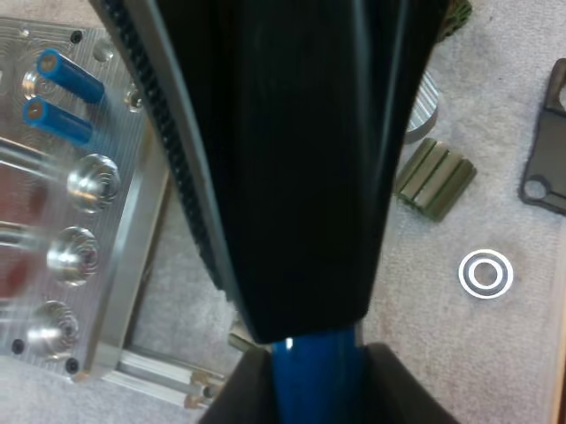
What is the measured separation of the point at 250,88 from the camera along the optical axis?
0.216ft

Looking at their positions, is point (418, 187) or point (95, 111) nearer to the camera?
point (418, 187)

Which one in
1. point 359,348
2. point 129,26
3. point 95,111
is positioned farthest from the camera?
point 95,111

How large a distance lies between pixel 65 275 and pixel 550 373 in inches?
12.26

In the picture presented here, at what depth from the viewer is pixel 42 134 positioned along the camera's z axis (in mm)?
370

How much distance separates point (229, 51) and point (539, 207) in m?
0.317

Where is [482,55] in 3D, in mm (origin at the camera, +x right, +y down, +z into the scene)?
(125, -111, 361)

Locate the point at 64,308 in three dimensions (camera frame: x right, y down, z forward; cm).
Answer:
(-15.1, 5.7, 35.6)

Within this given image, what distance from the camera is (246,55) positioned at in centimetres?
6.5

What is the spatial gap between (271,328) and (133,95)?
1.029 feet

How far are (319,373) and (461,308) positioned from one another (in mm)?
281

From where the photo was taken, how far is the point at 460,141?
0.356 m

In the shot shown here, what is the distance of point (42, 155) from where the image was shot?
0.368 metres

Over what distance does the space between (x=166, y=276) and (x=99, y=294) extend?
0.188ft

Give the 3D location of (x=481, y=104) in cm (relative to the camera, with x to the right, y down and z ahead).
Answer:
(12.3, -7.7, 35.6)

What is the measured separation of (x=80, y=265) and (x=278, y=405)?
0.304 meters

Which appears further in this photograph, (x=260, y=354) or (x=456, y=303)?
(x=456, y=303)

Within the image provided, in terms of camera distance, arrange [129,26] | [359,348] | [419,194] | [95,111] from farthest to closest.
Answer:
[95,111] > [419,194] > [359,348] > [129,26]

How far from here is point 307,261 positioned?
2.97 inches

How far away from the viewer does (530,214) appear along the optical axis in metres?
0.339

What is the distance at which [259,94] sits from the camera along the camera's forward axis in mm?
66

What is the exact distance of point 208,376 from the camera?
0.370m

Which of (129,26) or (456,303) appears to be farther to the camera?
(456,303)
